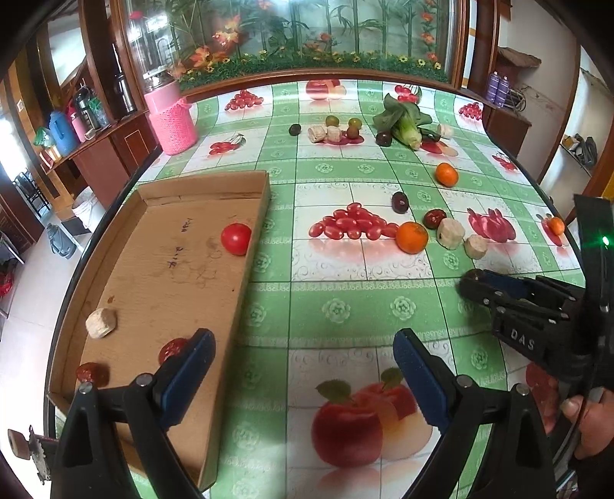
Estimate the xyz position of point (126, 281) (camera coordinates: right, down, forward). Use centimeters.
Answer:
(-20.1, 1.9, 21.3)

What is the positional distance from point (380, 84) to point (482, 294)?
1.635 ft

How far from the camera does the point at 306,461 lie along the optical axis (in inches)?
4.81

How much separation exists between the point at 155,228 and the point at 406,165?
36.0 cm

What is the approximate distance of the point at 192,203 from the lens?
10.83 inches

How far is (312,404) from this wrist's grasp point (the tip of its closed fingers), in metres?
0.067

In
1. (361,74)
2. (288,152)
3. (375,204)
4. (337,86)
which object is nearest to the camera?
(375,204)

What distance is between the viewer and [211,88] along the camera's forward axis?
858 mm

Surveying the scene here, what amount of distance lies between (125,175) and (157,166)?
3.690 ft

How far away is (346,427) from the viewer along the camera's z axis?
13.5 centimetres

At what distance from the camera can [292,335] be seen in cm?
17.9

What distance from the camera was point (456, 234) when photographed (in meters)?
0.199

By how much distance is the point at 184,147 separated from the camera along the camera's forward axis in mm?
377

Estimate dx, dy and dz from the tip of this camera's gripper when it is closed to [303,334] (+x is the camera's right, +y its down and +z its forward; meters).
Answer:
(0.000, 0.020, 0.048)

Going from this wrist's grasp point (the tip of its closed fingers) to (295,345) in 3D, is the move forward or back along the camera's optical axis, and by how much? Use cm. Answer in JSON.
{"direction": "forward", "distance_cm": 4.3}

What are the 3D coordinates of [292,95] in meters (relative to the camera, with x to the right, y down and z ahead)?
(-0.023, -0.381, 0.434)

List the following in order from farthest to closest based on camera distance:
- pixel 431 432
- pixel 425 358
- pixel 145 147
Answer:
pixel 145 147
pixel 431 432
pixel 425 358

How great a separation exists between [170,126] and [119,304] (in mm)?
327

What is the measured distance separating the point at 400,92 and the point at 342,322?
531 millimetres

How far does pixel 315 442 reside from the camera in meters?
0.131

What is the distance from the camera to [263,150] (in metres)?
0.344

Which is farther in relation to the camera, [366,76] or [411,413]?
[366,76]

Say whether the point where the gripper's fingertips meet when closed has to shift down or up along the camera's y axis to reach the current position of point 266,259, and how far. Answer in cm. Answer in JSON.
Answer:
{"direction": "up", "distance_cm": 4.0}

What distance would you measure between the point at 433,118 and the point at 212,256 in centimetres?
55.2

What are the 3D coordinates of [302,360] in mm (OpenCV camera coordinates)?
(0, 72, 167)

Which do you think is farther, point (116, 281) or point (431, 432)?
point (116, 281)

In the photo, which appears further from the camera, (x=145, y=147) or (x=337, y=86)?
(x=145, y=147)
